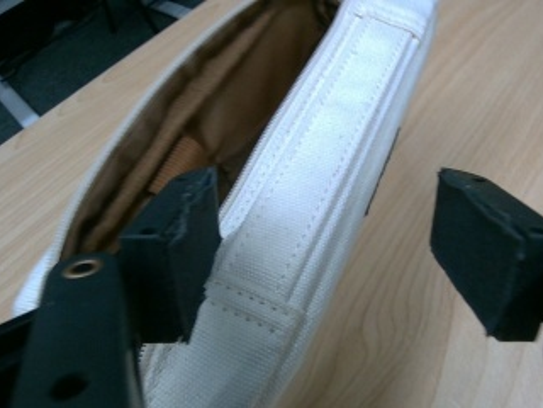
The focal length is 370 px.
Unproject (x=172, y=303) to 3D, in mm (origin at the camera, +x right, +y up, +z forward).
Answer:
(-19, -20, 75)

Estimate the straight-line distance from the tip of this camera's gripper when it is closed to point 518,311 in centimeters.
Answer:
5.8

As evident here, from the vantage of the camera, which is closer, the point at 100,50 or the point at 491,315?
the point at 491,315

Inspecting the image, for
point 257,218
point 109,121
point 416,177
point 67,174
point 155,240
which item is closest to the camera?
point 155,240

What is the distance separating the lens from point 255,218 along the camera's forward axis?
3.81 inches

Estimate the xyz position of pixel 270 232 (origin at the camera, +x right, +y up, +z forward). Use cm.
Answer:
(0.0, -0.7, 9.5)

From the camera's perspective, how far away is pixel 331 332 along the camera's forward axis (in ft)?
0.58

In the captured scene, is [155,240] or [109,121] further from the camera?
[109,121]

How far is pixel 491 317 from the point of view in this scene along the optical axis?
77mm

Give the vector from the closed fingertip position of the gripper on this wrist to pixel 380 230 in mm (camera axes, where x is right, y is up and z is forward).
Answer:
(47, -19, 93)

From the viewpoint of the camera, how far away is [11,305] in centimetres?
22.8

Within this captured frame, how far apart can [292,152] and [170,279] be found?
50mm

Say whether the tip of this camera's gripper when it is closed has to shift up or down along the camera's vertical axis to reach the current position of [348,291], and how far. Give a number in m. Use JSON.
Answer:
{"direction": "down", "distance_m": 0.049}

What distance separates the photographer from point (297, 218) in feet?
0.31

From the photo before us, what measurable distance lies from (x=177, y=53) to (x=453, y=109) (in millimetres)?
245

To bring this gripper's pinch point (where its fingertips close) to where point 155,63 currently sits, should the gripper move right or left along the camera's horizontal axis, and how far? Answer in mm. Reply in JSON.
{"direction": "left", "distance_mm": 118}

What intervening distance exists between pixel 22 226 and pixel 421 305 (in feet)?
0.84

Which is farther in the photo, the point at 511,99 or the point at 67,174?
the point at 67,174

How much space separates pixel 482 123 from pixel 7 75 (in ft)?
6.63

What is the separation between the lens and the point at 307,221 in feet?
0.31

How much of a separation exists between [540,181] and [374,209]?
0.10 meters

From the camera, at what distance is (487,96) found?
0.24 m

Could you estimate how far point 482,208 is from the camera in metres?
0.08

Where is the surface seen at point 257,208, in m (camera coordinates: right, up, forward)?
(-0.004, -0.001, 0.098)

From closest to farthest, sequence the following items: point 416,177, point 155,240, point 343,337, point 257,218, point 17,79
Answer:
point 155,240 < point 257,218 < point 343,337 < point 416,177 < point 17,79

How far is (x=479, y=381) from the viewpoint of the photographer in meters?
0.15
